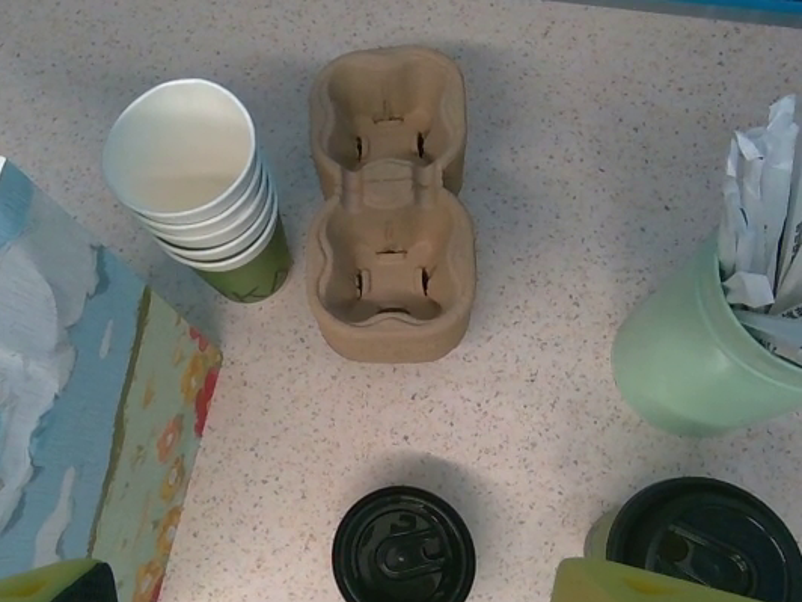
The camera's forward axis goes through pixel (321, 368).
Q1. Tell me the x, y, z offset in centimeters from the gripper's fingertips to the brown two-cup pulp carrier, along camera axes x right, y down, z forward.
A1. (4.7, -10.4, 31.7)

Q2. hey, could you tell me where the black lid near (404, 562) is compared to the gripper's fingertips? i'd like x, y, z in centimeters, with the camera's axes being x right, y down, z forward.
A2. (5.3, 9.3, 29.5)

